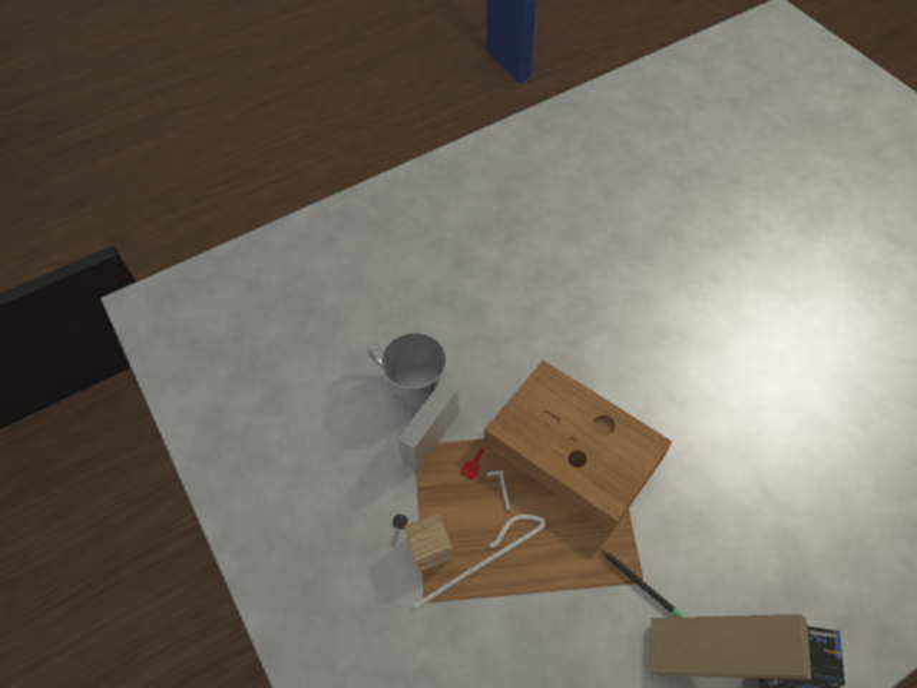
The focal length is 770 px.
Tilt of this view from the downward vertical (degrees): 32
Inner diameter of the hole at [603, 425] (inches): 1.3
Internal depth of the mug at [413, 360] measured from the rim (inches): 3.0
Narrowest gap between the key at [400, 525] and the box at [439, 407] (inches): 2.7
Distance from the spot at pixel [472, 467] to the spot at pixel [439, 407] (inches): 4.1
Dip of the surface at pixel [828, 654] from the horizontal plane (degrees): 0
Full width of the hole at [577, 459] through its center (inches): 1.0
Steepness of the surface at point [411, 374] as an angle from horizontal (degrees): 1
